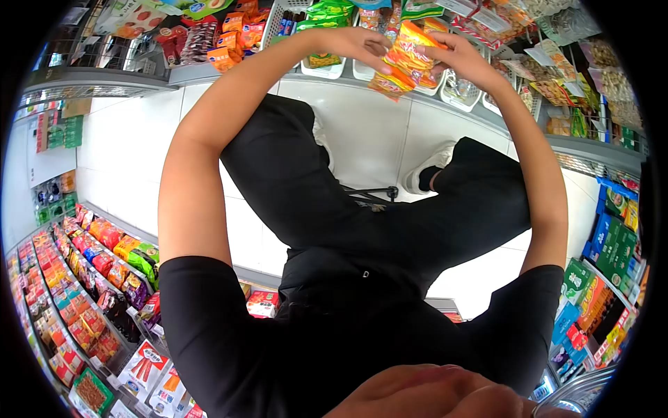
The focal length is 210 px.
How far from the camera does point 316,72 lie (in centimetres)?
53.6

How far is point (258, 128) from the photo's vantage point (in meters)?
0.267

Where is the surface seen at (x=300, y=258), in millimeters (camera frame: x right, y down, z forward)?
(-64, 108, 477)

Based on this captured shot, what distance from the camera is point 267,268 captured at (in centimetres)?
94.7

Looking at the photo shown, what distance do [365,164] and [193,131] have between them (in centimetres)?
63.4

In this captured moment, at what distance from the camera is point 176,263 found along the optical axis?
0.160 metres

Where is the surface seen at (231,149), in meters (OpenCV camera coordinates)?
(-0.140, -0.089, 0.277)

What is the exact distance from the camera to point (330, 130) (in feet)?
2.383

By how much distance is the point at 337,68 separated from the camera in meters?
0.560

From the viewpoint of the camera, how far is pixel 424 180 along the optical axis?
649mm

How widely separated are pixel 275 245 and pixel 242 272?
0.205 metres

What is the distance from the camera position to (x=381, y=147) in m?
0.756

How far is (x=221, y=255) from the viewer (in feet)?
0.633

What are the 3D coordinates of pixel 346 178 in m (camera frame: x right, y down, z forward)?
(0.064, -0.119, 0.762)

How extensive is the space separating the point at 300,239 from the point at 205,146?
303 millimetres
